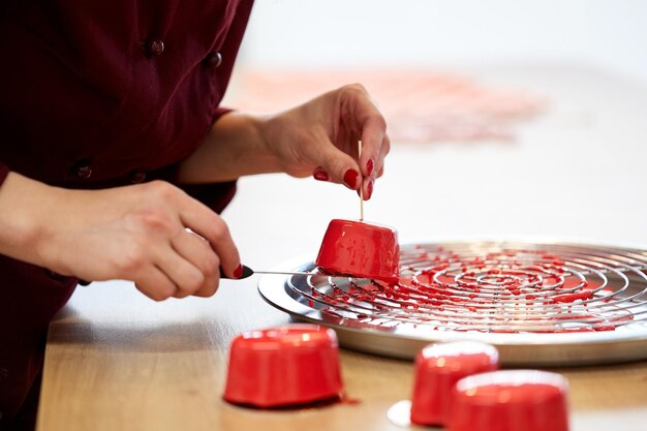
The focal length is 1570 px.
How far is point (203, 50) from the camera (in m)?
1.447
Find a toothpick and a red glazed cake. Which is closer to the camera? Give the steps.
Toothpick: pixel (361, 183), depth ≈ 138.6 cm
Red glazed cake: pixel (283, 367), depth ≈ 106.7 cm
Compare the depths: 106.7 < 138.6
Closer to the camera: red glazed cake
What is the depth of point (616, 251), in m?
1.420
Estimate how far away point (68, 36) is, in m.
1.314
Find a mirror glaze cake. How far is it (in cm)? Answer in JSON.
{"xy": [360, 250], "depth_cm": 128.1}
